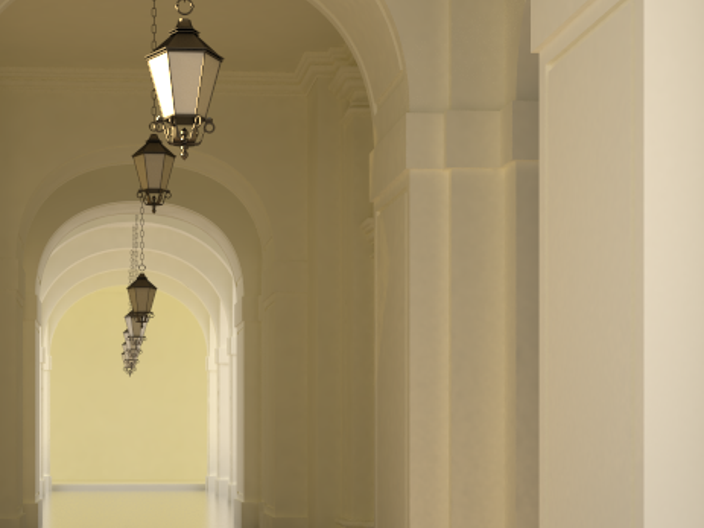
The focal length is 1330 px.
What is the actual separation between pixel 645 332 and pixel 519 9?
4884 millimetres

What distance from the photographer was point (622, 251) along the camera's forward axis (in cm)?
612

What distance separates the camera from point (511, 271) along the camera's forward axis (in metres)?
10.2

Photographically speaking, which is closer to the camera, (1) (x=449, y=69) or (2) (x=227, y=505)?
(1) (x=449, y=69)

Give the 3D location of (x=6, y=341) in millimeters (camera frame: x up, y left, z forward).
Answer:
(-1041, 4736, 17983)

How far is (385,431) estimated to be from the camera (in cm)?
1107

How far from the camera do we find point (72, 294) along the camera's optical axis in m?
39.1

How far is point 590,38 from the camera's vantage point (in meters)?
6.65

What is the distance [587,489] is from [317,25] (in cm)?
1133

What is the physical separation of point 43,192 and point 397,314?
32.1 feet

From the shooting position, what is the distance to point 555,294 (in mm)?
6984

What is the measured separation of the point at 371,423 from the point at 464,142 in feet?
23.6

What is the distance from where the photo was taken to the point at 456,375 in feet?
33.5

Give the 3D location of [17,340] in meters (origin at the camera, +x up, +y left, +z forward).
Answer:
(-1.04, 4.67, 18.31)

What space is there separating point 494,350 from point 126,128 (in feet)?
31.9

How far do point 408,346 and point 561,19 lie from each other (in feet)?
12.7

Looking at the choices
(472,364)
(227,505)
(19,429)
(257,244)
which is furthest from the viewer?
(227,505)

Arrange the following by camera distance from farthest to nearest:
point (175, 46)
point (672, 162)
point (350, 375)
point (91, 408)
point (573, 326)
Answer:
point (91, 408) → point (350, 375) → point (175, 46) → point (573, 326) → point (672, 162)

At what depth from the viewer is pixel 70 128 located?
18.5 metres

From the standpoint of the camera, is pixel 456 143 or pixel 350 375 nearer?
pixel 456 143

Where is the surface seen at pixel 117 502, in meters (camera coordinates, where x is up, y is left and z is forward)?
(-5.62, 5.53, 30.85)

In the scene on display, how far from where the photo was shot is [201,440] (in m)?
44.6

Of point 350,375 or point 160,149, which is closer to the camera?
point 160,149
